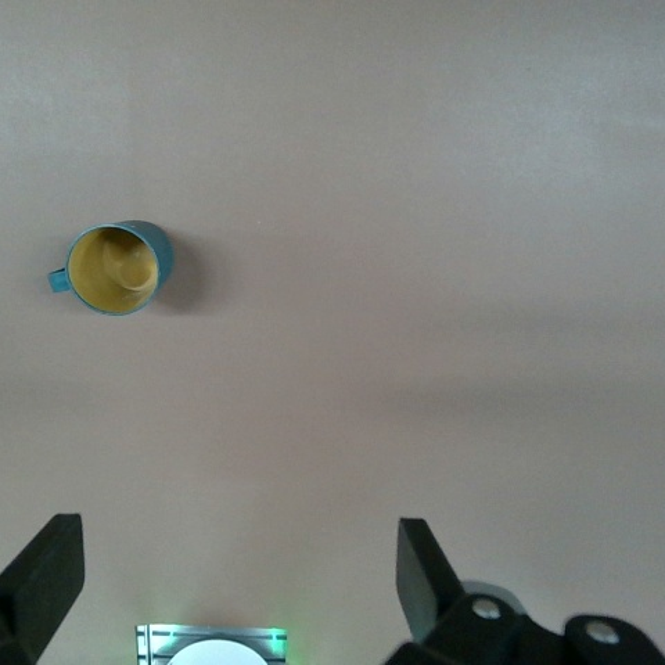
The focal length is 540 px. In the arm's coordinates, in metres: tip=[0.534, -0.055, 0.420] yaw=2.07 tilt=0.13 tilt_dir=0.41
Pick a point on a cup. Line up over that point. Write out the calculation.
Cup: at (118, 263)
Going straight down, the gripper lands at: (270, 293)
Gap right in the image: about -0.159 m
Gap up in the image: about 0.034 m
Image right, in the arm's axes = (cos(yaw), sin(yaw)) = (cos(2.07), sin(2.07)) = (-0.479, 0.878)
Image up, in the arm's axes = (-sin(yaw), cos(yaw)) = (-0.878, -0.479)
Move = gap right * image right + gap up * image up = -0.159 * (-0.479, 0.878) + 0.034 * (-0.878, -0.479) = (0.046, -0.156) m
Target = tip + move = (0.534, -0.055) + (0.046, -0.156) = (0.580, -0.211) m
Distance to move = sqrt(0.046^2 + (-0.156)^2) = 0.163 m
Lined up before moving (within 0.02 m)? 0.163 >= 0.02, so no
